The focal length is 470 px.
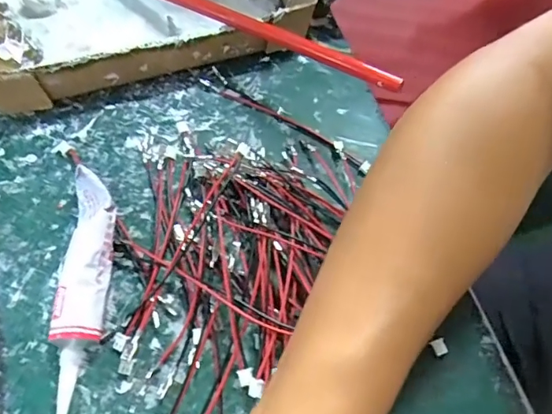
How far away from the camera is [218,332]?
0.26 metres

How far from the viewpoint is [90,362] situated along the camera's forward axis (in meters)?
0.26

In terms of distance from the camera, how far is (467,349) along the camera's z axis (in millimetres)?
268

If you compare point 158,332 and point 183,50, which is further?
point 183,50

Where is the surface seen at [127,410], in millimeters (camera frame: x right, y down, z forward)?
(-76, 104, 249)

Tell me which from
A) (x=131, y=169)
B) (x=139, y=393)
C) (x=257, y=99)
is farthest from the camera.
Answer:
(x=257, y=99)

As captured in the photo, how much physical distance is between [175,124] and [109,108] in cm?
5.0

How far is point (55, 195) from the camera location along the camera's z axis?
0.966 feet

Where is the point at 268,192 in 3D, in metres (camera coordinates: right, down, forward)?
(-0.004, -0.009, 0.282)

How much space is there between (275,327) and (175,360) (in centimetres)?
5.7

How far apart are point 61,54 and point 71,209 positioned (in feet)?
0.41

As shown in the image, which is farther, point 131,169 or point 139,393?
point 131,169

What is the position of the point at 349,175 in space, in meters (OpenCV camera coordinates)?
(0.048, -0.021, 0.309)

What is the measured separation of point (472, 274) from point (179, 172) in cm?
18.6

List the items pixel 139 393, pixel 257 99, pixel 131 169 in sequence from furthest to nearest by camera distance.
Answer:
pixel 257 99
pixel 131 169
pixel 139 393

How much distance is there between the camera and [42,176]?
30.0 centimetres

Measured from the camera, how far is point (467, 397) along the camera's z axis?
258 mm

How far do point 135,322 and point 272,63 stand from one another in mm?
204

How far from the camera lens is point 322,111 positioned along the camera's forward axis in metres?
0.33

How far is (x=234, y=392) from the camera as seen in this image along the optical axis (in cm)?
25.5

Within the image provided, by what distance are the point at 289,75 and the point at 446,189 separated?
0.601ft

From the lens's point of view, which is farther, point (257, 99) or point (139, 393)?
point (257, 99)

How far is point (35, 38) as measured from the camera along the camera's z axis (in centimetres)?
34.2
